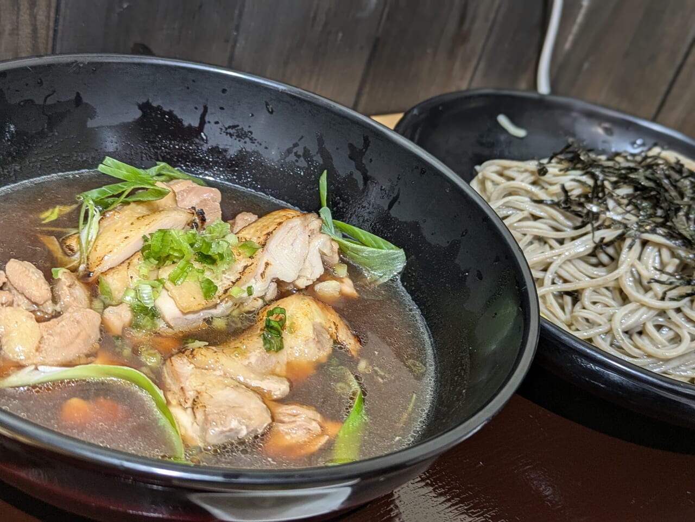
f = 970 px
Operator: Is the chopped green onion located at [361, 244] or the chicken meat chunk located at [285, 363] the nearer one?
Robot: The chicken meat chunk.
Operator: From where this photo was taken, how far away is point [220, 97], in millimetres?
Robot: 393 millimetres.
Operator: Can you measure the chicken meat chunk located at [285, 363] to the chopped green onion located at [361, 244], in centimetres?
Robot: 7.8 centimetres.
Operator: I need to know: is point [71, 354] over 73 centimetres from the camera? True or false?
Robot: False.
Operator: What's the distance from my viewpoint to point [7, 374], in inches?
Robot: 11.8 inches.
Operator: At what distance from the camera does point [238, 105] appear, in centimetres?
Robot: 39.6 centimetres.
